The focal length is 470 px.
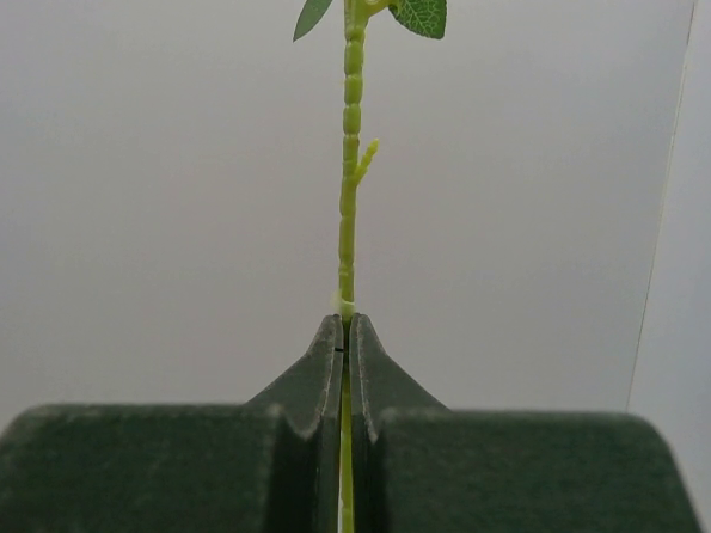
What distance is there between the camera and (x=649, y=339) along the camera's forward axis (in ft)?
1.72

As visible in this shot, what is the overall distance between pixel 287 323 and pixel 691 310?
414 mm

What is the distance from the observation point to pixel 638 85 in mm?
500

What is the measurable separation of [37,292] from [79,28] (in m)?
0.27

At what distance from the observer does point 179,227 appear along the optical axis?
0.49 metres

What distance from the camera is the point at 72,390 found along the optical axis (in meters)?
0.50

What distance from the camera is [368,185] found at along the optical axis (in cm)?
50.0

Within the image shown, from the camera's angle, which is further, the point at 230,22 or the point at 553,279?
the point at 553,279

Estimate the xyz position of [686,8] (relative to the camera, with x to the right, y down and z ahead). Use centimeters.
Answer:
(34.6, -26.9, 48.8)

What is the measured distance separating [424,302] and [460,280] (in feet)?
0.15

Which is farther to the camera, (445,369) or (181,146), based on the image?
(445,369)

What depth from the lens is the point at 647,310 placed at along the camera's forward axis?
53.2 centimetres

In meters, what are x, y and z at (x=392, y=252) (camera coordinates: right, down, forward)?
(0.040, -0.015, 0.510)

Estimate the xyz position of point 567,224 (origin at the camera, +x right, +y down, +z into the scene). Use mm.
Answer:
(234, -47, 519)

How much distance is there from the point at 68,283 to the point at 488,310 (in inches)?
17.80

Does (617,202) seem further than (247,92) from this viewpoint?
Yes

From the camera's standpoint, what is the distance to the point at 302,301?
0.51m

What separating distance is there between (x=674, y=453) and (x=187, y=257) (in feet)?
1.77

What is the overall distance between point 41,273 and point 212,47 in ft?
0.96

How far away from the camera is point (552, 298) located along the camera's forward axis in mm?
528

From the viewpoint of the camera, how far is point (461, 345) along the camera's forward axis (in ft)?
1.73
